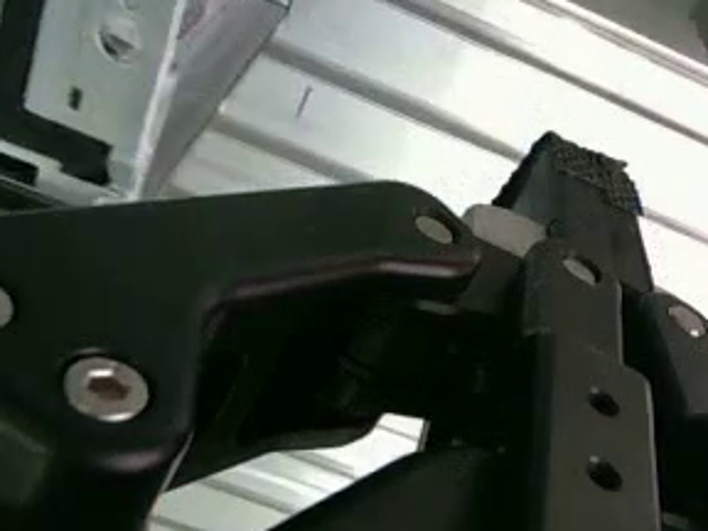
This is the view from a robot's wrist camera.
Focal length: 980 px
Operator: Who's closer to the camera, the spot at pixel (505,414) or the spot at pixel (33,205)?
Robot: spot at pixel (505,414)
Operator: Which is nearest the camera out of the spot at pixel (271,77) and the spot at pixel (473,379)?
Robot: spot at pixel (473,379)
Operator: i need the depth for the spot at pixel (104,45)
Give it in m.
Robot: 0.203
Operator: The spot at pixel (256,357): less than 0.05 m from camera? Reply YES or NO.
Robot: NO.
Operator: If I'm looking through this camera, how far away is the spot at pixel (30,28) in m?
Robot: 0.205
